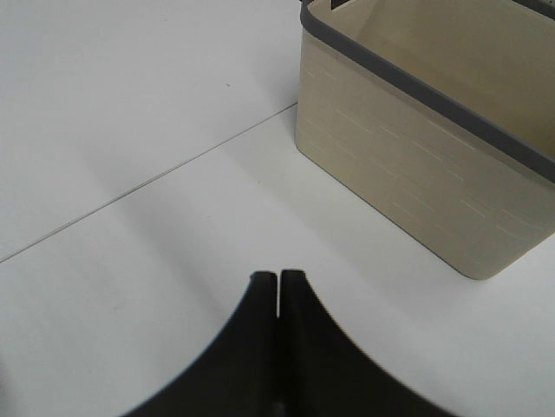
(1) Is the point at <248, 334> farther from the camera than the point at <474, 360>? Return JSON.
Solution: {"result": false}
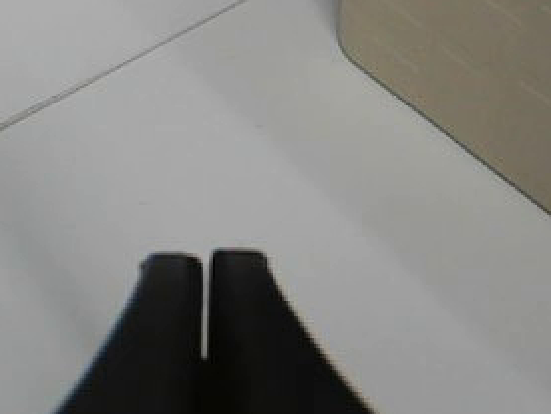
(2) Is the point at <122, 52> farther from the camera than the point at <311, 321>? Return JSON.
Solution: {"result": true}
